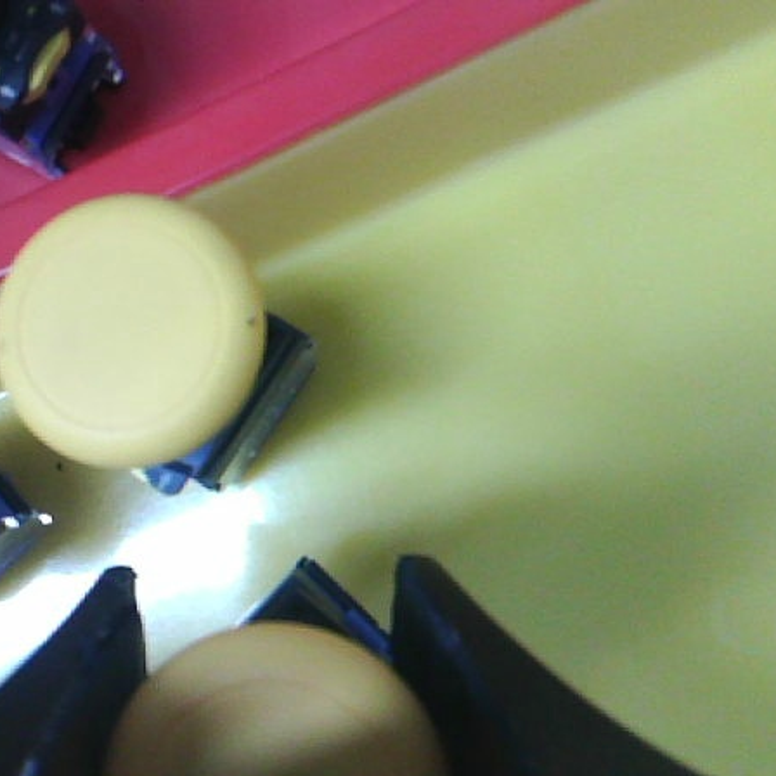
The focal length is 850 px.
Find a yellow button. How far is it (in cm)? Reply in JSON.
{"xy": [132, 307], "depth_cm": 11.8}
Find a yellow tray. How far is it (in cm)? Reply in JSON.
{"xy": [548, 264], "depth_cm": 18.8}
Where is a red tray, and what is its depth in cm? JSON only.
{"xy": [189, 130], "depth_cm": 17.1}
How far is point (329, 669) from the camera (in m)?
0.10
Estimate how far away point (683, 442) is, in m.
0.18
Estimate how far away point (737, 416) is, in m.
0.18
